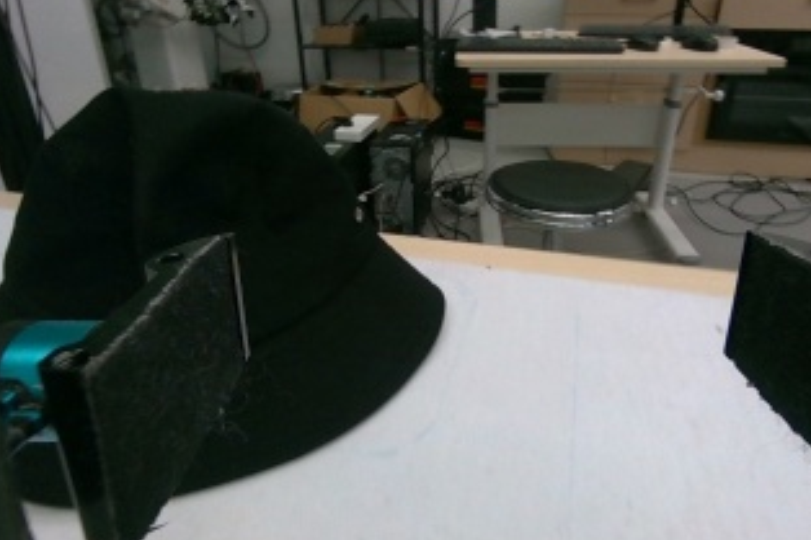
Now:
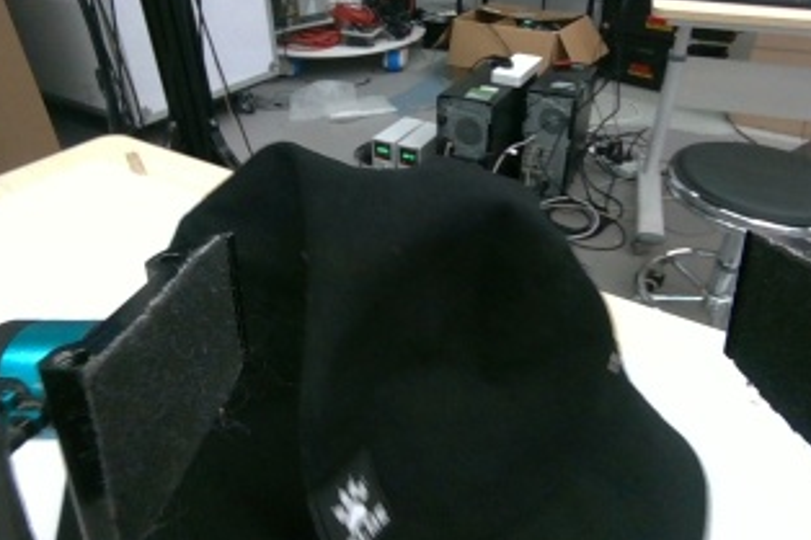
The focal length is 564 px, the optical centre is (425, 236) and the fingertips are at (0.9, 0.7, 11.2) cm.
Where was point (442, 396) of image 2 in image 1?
[240, 240]
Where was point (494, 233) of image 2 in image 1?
[256, 123]
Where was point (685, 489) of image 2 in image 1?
[421, 298]
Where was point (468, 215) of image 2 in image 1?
[236, 111]
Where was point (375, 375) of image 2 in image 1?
[188, 222]
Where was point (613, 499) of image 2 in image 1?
[366, 298]
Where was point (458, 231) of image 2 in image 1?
[232, 127]
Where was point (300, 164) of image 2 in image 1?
[126, 98]
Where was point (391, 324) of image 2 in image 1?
[195, 187]
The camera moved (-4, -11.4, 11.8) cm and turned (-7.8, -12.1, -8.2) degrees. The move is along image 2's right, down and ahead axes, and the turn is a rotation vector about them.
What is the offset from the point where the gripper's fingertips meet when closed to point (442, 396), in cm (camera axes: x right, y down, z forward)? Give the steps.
Same point in image 1: (240, 240)
Lens distortion: small
Without the rotation = (240, 240) rotated by (7.8, 12.1, 8.2) degrees = (370, 147)
Disparity in y = 147 - 396 = -249 px
Pixels from centre = 147 - 236 = -89 px
Depth = (focal length × move down - pixels from centre × move ahead) / disparity = (564 × (-11.4) - (-89) × 11.8) / (-249) = (-6429.6 - (-1050.2)) / (-249) = -5379.4 / (-249) = 21.6 cm
Right of the camera = (x - centre x) × depth / focal length = (442 - 425) × 21.6 / 564 = 0.7 cm
Down from the camera = (y - centre y) × depth / focal length = (396 - 236) × 21.6 / 564 = 6.1 cm
From the fingertips = (right, down, depth) - fingertips = (0.7, 6.1, 21.6) - (0.9, 0.7, 11.2) = (-0.2, 5.4, 10.4) cm
Between the fingers? no
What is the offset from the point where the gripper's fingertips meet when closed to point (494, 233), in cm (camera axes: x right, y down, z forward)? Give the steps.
Same point in image 1: (256, 123)
Lens distortion: small
Without the rotation = (256, 123) rotated by (7.8, 12.1, 8.2) degrees = (399, 31)
Disparity in y = 31 - 233 = -202 px
Pixels from centre = 31 - 236 = -205 px
Depth = (focal length × move down - pixels from centre × move ahead) / disparity = (564 × (-11.4) - (-205) × 11.8) / (-202) = (-6429.6 - (-2419)) / (-202) = -4010.6 / (-202) = 19.9 cm
Right of the camera = (x - centre x) × depth / focal length = (494 - 425) × 19.9 / 564 = 2.4 cm
Down from the camera = (y - centre y) × depth / focal length = (233 - 236) × 19.9 / 564 = -0.1 cm
From the fingertips = (right, down, depth) - fingertips = (2.4, -0.1, 19.9) - (0.9, 0.7, 11.2) = (1.5, -0.8, 8.7) cm
Between the fingers? no
